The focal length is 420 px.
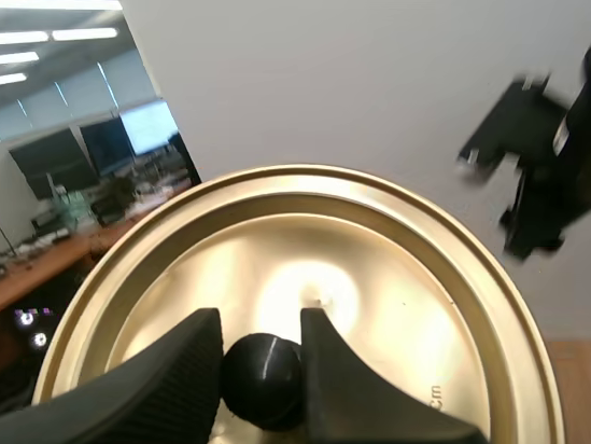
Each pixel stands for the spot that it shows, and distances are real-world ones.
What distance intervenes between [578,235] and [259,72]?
1.597 ft

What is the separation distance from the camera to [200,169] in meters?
0.71

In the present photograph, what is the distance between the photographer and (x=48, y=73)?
3.55m

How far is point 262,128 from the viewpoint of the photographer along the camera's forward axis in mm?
634

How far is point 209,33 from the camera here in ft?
1.94

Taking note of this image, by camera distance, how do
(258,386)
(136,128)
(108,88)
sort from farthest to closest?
(108,88)
(136,128)
(258,386)

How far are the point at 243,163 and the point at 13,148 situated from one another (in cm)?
273.0

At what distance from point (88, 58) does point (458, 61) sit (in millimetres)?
3789

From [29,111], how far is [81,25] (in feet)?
2.81

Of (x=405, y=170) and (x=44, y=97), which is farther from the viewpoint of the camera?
(x=44, y=97)

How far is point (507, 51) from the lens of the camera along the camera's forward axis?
47.6 centimetres

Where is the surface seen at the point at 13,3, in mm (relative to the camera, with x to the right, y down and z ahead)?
(-2271, -1758, 3389)

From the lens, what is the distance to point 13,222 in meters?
2.74

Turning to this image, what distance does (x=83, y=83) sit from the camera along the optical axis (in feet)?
11.09

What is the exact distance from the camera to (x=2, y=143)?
2.76 metres

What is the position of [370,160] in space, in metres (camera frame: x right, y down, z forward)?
(0.108, -0.088, 0.596)

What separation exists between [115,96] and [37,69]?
740 millimetres

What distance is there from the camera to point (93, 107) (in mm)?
3432

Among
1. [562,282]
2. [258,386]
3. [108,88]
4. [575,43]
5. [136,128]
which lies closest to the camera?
[258,386]

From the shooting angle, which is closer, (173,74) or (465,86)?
(465,86)

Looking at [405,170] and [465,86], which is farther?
[405,170]

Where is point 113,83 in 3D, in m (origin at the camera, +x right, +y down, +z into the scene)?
(-1.480, -1.127, 3.418)

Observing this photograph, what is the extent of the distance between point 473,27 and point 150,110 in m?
2.94
